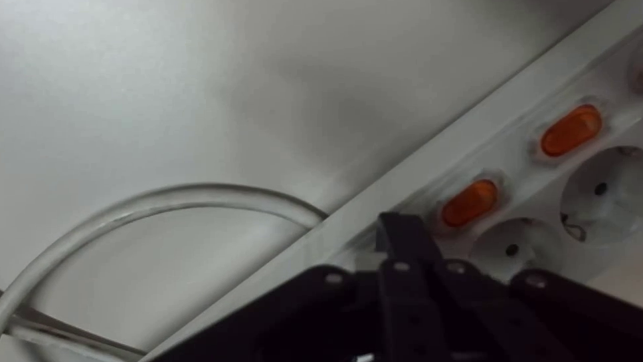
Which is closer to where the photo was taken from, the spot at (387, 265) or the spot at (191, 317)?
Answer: The spot at (387, 265)
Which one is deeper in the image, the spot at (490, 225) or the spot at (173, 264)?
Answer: The spot at (173, 264)
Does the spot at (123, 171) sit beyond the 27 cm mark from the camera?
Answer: No
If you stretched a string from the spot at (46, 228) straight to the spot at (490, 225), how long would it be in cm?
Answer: 18.8 cm
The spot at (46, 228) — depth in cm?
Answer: 21.6 cm
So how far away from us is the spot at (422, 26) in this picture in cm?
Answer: 19.3 cm
